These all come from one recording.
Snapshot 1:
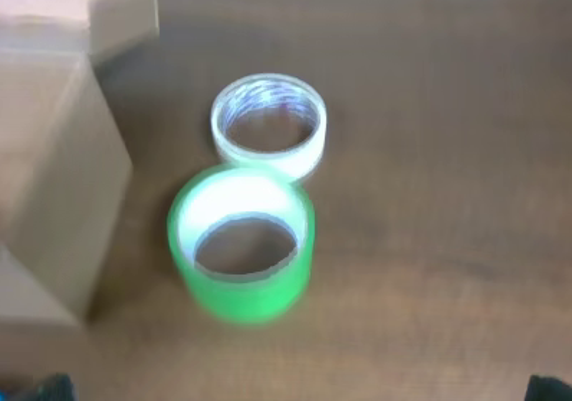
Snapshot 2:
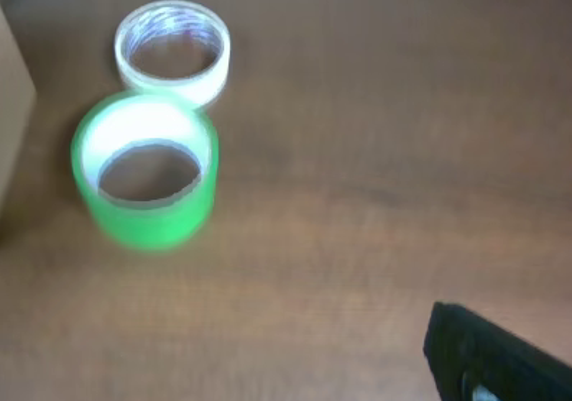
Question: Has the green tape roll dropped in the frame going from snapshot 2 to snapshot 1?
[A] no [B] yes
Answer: B

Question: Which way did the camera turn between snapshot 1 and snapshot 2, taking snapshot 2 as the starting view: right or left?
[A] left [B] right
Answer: A

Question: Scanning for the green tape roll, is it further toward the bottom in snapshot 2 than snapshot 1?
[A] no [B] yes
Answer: A

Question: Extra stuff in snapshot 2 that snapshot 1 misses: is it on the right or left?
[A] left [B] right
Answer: B

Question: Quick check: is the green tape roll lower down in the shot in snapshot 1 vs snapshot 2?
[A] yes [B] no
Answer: A

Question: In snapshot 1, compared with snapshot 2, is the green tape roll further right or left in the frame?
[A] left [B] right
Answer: B

